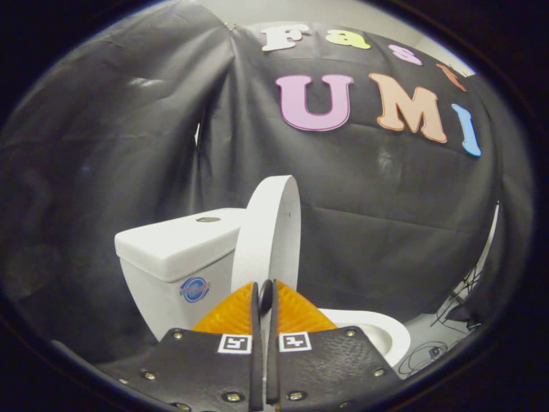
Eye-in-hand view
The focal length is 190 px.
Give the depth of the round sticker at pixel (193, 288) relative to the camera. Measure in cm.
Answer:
Somewhere near 18.9 cm.
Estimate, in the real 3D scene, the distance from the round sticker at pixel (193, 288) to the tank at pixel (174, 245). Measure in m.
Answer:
My estimate is 0.065 m.
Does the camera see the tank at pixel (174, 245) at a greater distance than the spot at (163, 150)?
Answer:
Nope.
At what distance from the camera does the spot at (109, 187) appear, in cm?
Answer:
Its depth is about 35.5 cm.
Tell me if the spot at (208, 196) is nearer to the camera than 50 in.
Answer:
Yep.
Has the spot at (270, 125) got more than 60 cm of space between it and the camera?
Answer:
Yep.
